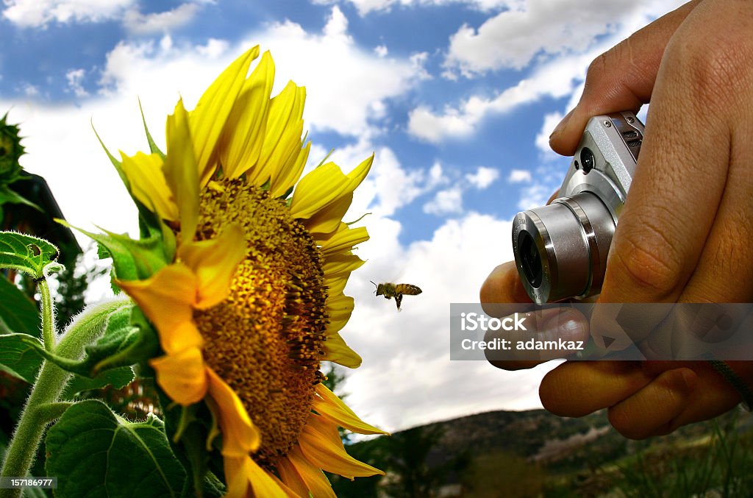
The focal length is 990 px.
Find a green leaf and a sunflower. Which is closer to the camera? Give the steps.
Green leaf: at (112, 349), depth ≈ 33.5 cm
Sunflower: at (253, 282), depth ≈ 36.8 cm
Comparison: 33.5 < 36.8
Closer to the camera: green leaf
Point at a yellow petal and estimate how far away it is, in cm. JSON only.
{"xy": [183, 170], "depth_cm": 34.2}
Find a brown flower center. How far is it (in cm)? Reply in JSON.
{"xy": [265, 313], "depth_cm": 37.0}
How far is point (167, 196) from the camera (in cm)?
35.5
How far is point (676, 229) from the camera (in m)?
0.53
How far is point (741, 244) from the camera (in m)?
0.54
